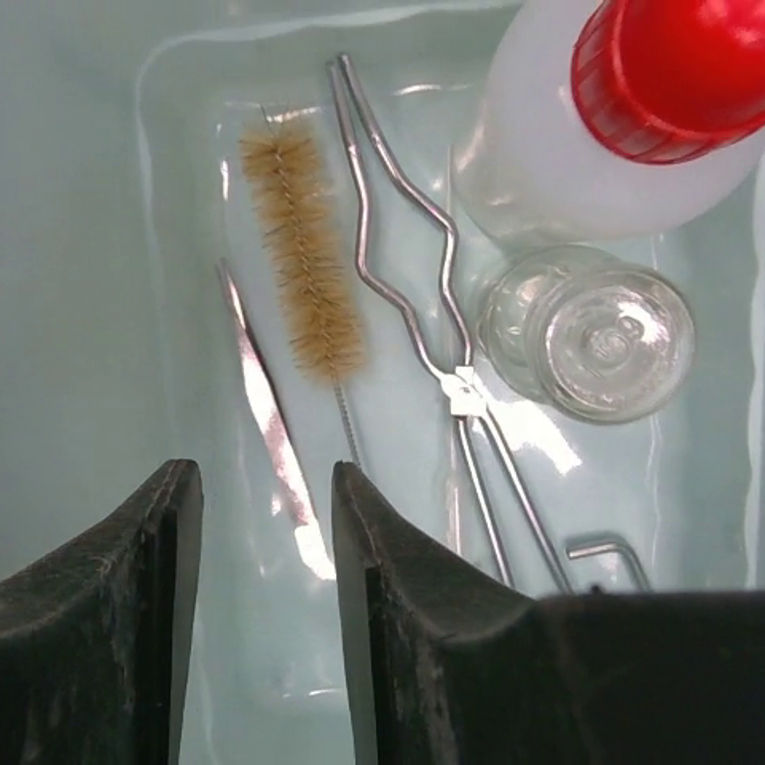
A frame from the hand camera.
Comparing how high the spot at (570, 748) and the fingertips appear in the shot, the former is lower.
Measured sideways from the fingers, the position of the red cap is 2.5 in to the right.
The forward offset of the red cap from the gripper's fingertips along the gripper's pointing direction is 0.7 in.
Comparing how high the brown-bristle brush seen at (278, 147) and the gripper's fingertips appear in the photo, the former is higher.
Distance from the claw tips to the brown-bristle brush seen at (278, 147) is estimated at 5.3 in.
